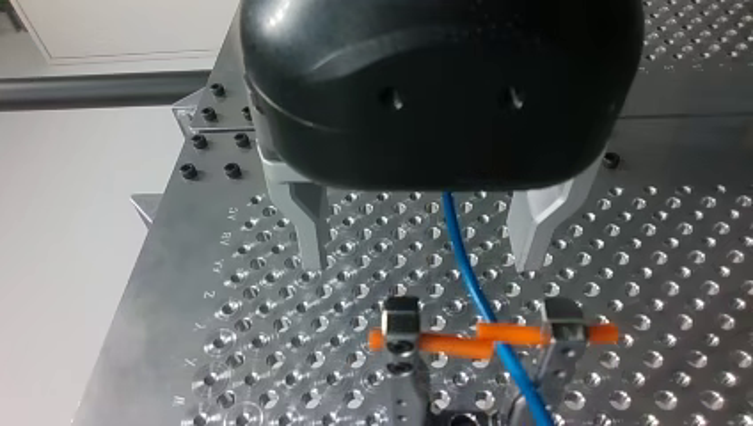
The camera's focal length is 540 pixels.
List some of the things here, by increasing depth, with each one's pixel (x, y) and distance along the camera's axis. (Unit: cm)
- metal clamp post: [565, 323]; 8.1 cm
- orange plastic clip: [602, 334]; 8.3 cm
- black screw: [396, 347]; 8.4 cm
- orange plastic clip: [451, 345]; 8.6 cm
- black screw: [402, 368]; 9.0 cm
- black screw: [610, 160]; 33.4 cm
- black screw: [231, 171]; 35.0 cm
- black screw: [187, 171]; 35.2 cm

